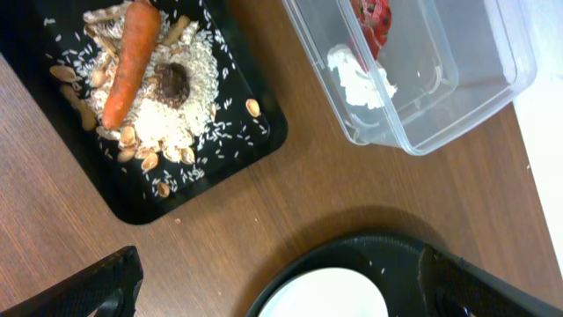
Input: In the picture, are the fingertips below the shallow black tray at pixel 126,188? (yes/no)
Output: yes
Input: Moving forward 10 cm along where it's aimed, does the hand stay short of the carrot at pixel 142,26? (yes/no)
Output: yes
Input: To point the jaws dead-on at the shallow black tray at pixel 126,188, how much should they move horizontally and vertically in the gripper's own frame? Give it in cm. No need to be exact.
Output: left: 16 cm, down: 8 cm
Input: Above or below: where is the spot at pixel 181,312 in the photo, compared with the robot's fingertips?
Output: below
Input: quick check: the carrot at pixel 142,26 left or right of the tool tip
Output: left
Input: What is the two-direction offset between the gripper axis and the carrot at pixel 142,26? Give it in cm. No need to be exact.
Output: left: 13 cm, up: 7 cm
